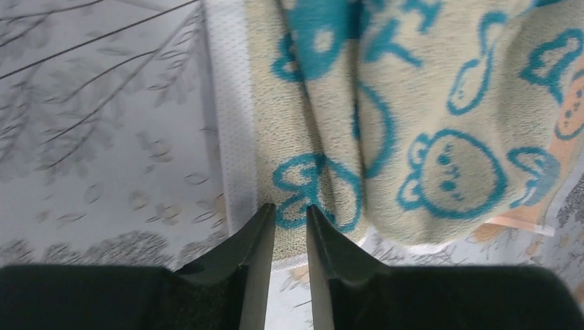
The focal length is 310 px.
Is pixel (48, 41) at less than 80 mm from the camera?
1) Yes
2) No
2)

Please compute the straight-line distance between pixel (1, 144) and pixel (48, 41).
1) 38 mm
2) 9 mm
3) 19 mm
1)

How far back from the lens is pixel (358, 167)?
1) 239 mm
2) 147 mm
3) 390 mm
4) 90 mm
2)

Pixel (1, 144) or pixel (520, 174), farther from camera?
1) pixel (1, 144)
2) pixel (520, 174)
2)

How far from the camera would you say pixel (286, 149) is?
1) 80 mm
2) 145 mm
3) 44 mm
4) 24 mm
2)

